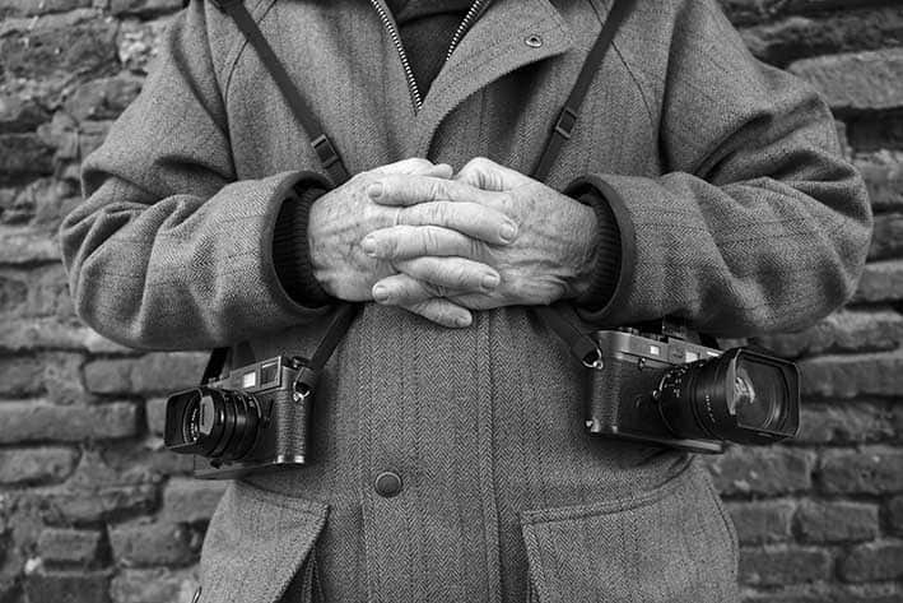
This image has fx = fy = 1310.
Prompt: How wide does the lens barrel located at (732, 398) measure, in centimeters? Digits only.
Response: 6.4

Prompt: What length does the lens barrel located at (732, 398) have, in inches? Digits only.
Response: 3.9

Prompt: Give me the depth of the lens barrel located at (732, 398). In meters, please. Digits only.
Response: 0.885

